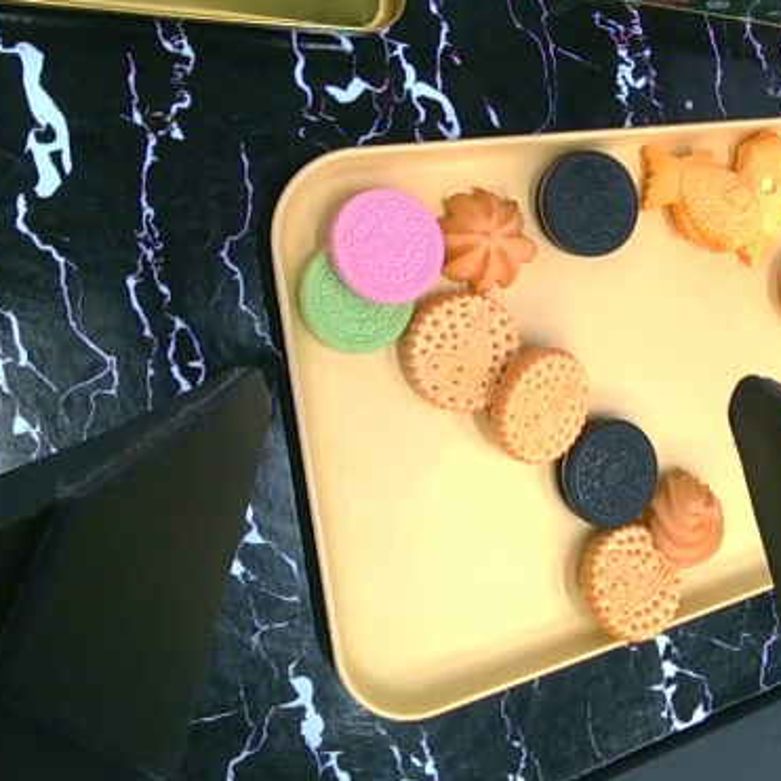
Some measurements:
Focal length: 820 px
The yellow tray at [449, 544]: nearer than 47 centimetres to the end effector's fingertips? (Y/N)
Y
